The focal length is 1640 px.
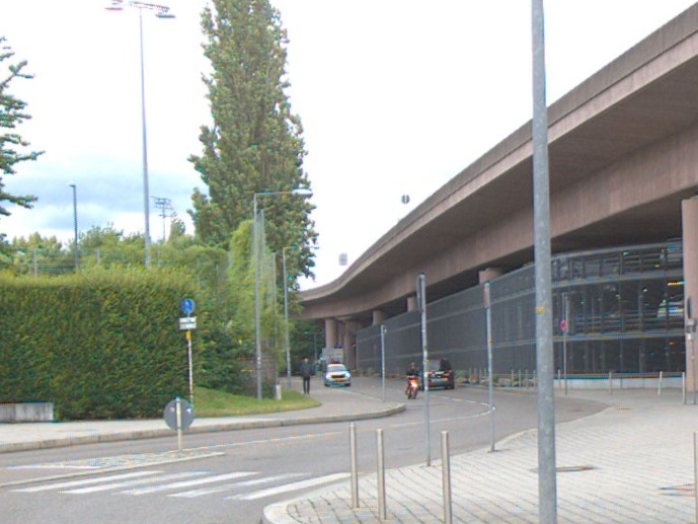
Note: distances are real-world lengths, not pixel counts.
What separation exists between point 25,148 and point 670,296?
34659 millimetres

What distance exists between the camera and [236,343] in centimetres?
6772

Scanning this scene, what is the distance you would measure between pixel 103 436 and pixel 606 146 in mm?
36919

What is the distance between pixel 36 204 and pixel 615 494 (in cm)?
3414

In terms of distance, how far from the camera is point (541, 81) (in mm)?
14665

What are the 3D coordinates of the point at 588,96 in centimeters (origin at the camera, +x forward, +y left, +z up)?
(6377, -933, 611)

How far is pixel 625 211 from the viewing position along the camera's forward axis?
74.2m

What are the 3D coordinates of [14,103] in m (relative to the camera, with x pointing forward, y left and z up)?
(50.71, 10.04, 4.52)

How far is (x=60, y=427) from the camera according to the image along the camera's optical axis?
43.5m

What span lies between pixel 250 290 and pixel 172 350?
21797 millimetres

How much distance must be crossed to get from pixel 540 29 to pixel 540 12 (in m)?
0.16

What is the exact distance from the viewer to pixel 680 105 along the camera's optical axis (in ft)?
196

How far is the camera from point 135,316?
4645 centimetres

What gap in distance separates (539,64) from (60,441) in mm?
24673

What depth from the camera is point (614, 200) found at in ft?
249

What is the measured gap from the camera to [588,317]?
79.1 meters

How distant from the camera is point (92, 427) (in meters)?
43.3

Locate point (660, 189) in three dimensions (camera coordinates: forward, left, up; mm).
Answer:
(68441, -13102, 2957)
